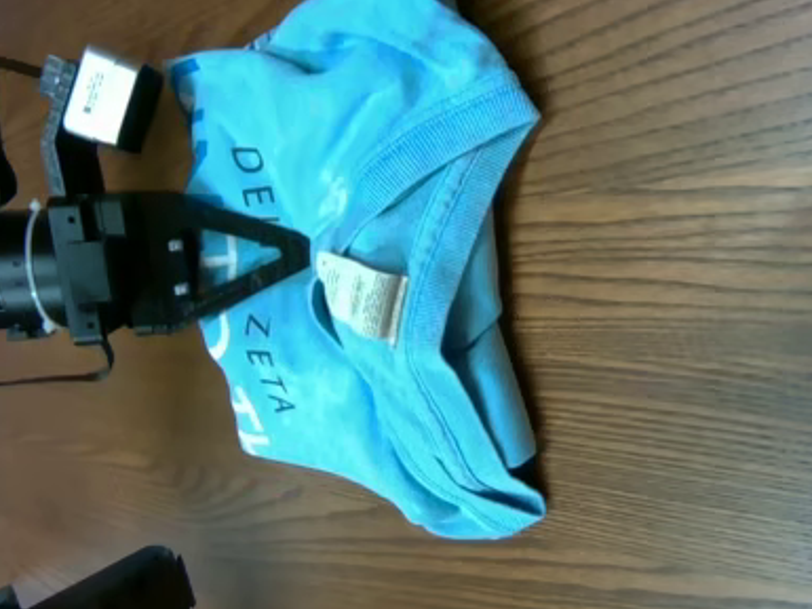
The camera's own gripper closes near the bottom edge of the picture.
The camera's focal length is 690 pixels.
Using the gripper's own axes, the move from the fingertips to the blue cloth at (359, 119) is 6 centimetres to the left, 4 centimetres up and 21 centimetres forward.
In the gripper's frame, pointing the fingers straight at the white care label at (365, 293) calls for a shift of 6 centimetres to the left and 3 centimetres down.
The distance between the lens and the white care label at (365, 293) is 28 centimetres.
